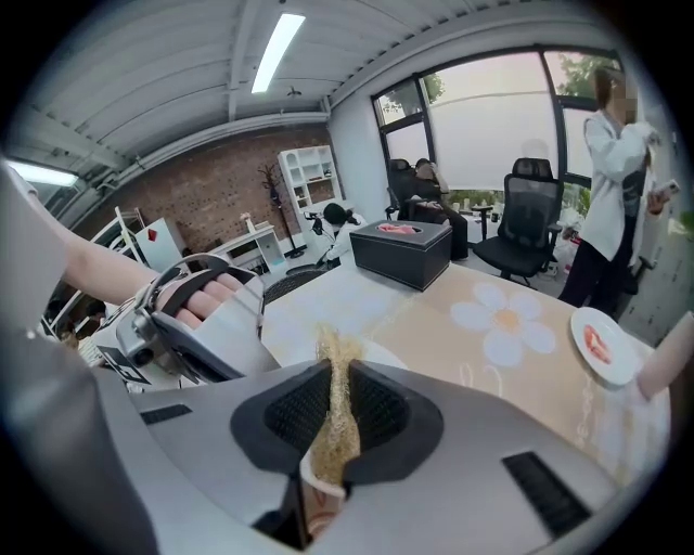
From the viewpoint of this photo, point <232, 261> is 247 centimetres away.
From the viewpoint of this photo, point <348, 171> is 306 centimetres away.
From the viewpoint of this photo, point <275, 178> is 260 centimetres away.
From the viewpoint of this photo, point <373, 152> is 245 centimetres away.
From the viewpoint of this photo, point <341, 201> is 336 centimetres away.
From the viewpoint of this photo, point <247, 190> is 244 centimetres away.
